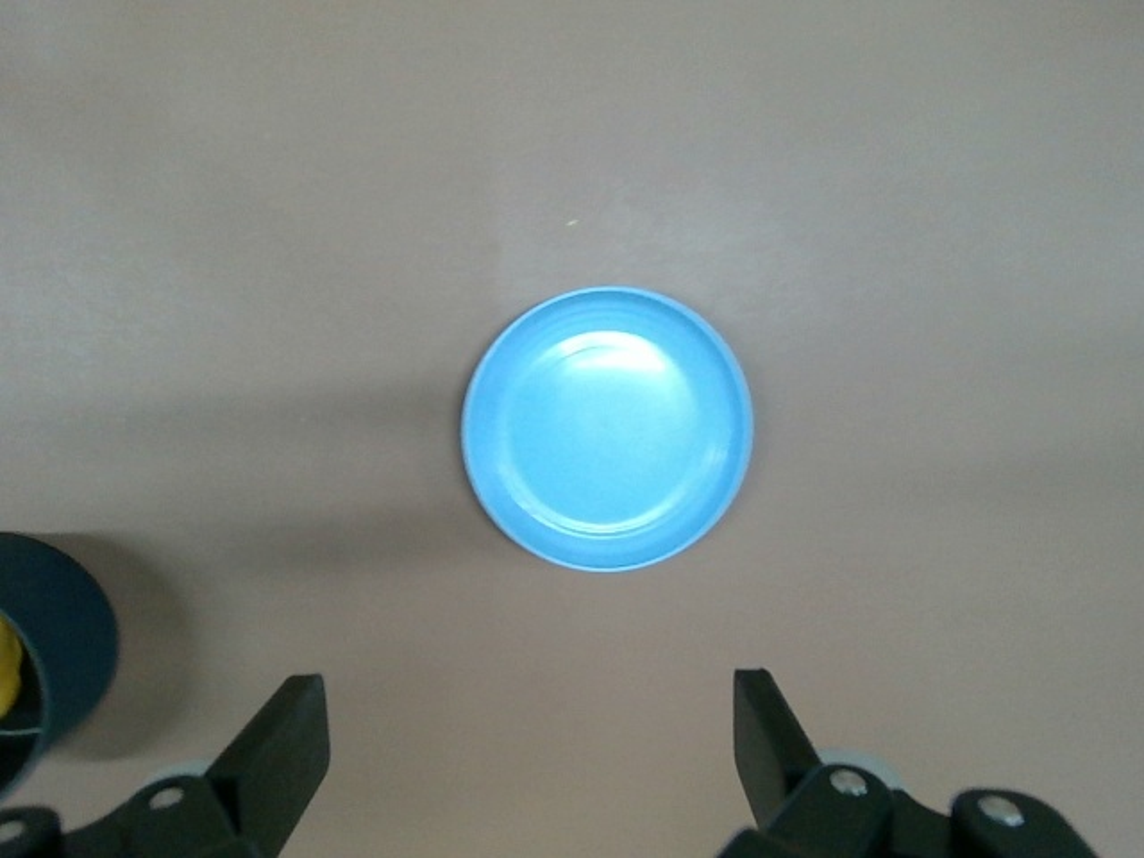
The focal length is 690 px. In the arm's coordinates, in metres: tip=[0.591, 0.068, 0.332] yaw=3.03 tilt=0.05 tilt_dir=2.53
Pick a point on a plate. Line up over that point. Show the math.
Plate: at (605, 420)
Spot straight below the gripper: (537, 454)
Error right in the picture ≈ 0.048 m
Error up in the picture ≈ 0.022 m
Picture right, in the arm's axes = (cos(yaw), sin(yaw)) = (cos(3.03), sin(3.03)) = (-0.994, 0.111)
Picture up, in the arm's axes = (-sin(yaw), cos(yaw)) = (-0.111, -0.994)
Move = error right · picture right + error up · picture up = 0.048 · (-0.994, 0.111) + 0.022 · (-0.111, -0.994) = (-0.050, -0.017) m
Goal = tip + move = (0.591, 0.068) + (-0.050, -0.017) = (0.541, 0.051) m
Length of the move = √((-0.050)² + (-0.017)²) = 0.053 m
Lined up to begin with (within 0.02 m)? 0.053 ≥ 0.02, so no
